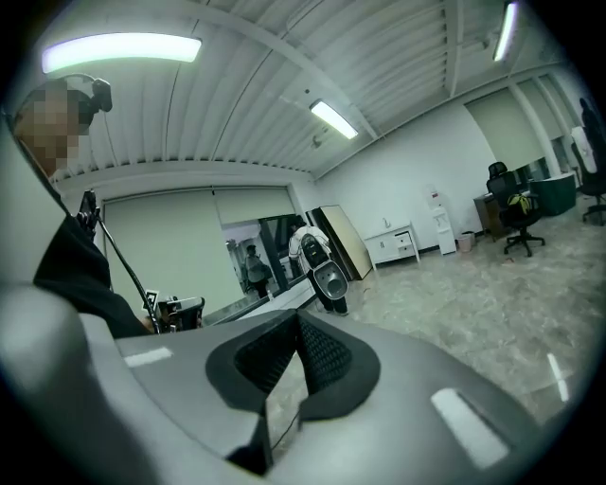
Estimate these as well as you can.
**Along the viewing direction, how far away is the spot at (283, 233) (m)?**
The spot at (283, 233) is at a depth of 3.16m.

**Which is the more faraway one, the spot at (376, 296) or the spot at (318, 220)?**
Between the spot at (376, 296) and the spot at (318, 220), the one lying at greater depth is the spot at (318, 220).

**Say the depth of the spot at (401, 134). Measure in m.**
The camera sees the spot at (401, 134) at a depth of 2.34m.

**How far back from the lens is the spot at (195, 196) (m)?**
The spot at (195, 196) sits 2.04m from the camera.

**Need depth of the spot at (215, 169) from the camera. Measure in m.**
The spot at (215, 169) has a depth from the camera of 2.09m.

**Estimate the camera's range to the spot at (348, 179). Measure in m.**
The distance between the lens and the spot at (348, 179) is 3.48m.

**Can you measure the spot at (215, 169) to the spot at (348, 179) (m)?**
Taking depth into account, the spot at (215, 169) and the spot at (348, 179) are 3.08m apart.

